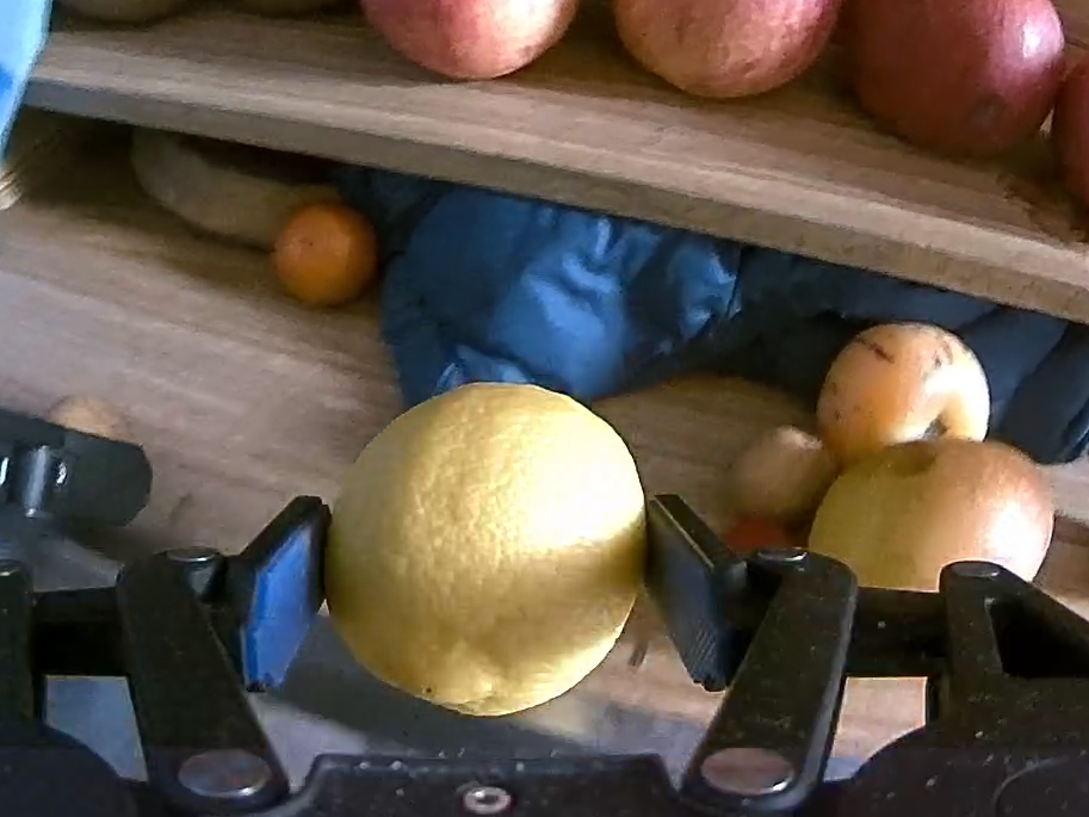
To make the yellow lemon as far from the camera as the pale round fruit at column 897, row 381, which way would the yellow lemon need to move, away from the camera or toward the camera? Away from the camera
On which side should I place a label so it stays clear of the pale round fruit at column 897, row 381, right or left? Left
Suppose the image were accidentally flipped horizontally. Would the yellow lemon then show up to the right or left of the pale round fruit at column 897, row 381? Right
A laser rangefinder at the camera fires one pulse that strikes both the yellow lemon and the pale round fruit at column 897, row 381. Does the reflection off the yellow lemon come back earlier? Yes
